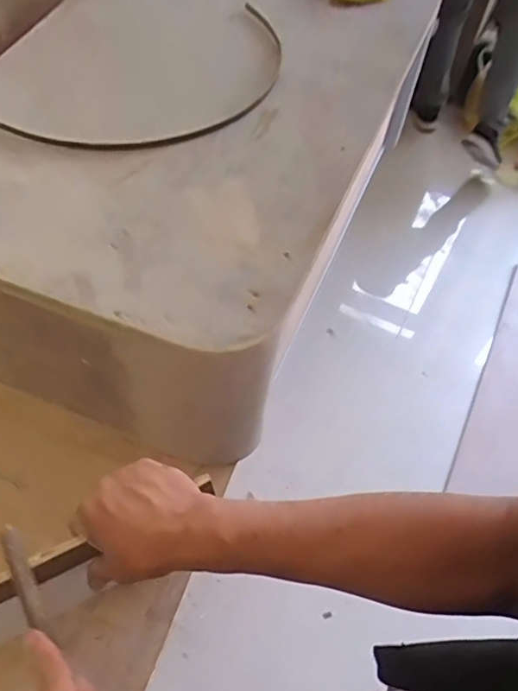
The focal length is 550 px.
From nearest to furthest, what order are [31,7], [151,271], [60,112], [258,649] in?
[151,271], [60,112], [31,7], [258,649]

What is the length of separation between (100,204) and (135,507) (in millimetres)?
367

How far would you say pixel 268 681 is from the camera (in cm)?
118.3

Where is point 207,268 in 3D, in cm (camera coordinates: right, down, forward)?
(-5.4, -7.3, 58.9)

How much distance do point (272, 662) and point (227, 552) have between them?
1015 mm

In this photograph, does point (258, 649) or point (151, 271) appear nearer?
point (151, 271)

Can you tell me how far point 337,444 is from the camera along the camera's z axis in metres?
2.125

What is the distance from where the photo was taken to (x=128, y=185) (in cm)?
66.1

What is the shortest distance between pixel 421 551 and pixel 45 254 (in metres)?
0.462

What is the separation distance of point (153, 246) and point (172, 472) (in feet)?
0.863

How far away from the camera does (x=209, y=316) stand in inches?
21.94

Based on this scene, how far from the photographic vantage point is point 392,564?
14.18 inches

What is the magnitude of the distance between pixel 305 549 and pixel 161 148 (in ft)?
1.752

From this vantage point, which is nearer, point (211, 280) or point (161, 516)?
point (161, 516)

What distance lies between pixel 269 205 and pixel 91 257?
205mm

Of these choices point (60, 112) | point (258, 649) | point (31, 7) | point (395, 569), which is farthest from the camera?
point (258, 649)

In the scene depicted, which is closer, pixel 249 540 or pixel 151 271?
pixel 249 540

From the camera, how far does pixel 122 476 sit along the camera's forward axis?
1.419 feet

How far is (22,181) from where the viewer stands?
647 mm

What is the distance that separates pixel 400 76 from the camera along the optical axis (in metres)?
0.902

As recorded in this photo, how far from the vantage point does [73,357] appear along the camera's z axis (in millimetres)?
619

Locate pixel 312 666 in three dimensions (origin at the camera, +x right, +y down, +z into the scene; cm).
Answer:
(12.4, 73.7, 116.8)

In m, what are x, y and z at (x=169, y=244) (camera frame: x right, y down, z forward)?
(-0.095, -0.100, 0.605)
